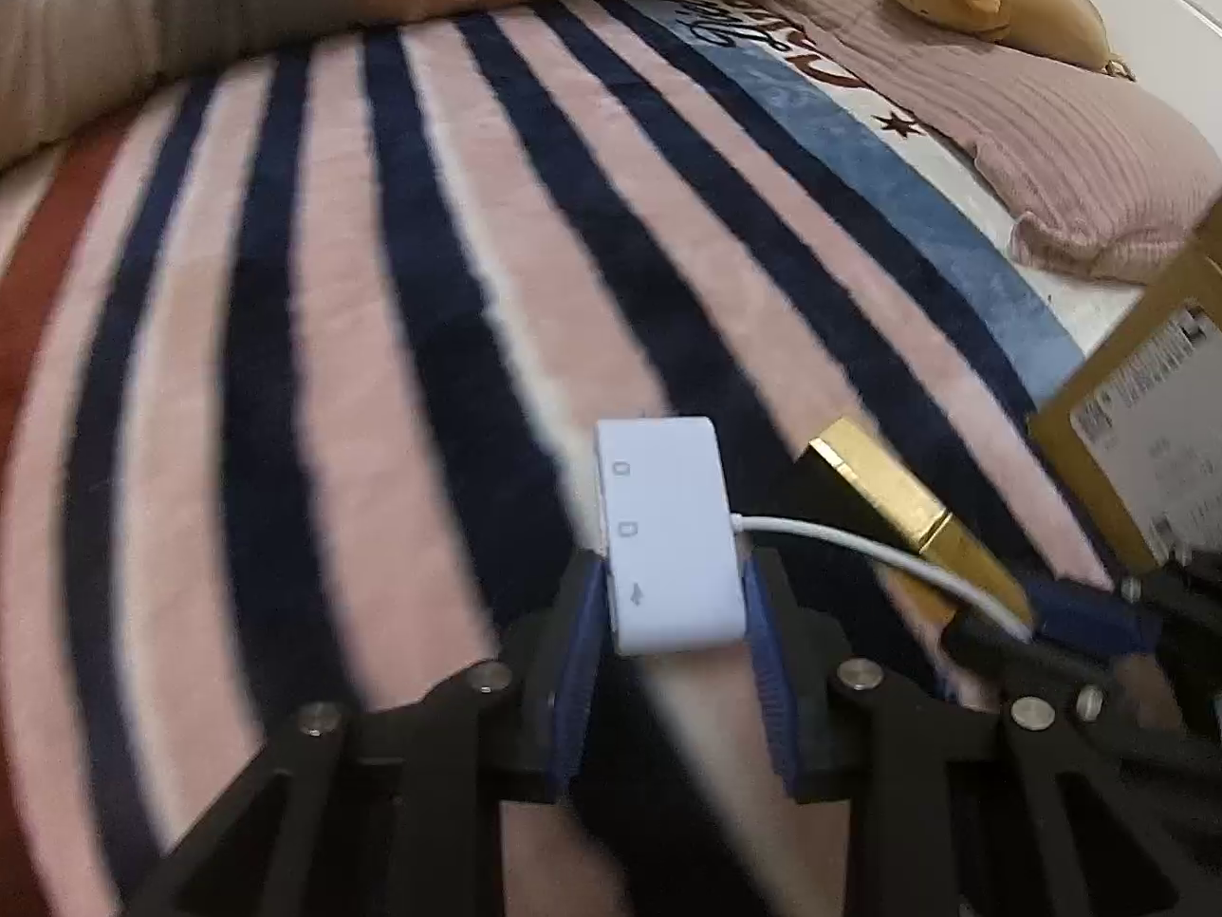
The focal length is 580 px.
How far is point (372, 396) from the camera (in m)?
0.15
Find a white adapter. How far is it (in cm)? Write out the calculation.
Position in the image: (673, 558)
Edge pixels: (607, 539), (731, 526)
Size in the image = sqrt((731 - 607)**2 + (539 - 526)**2) = 125 px
True size ~ 2.6 cm
Depth = focal length * true size / size in the image = 580 * 2.6 / 125 = 12.1 cm
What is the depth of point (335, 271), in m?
0.18
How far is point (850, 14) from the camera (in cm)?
40.6
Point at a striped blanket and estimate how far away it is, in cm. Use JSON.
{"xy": [272, 365], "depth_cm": 15.3}
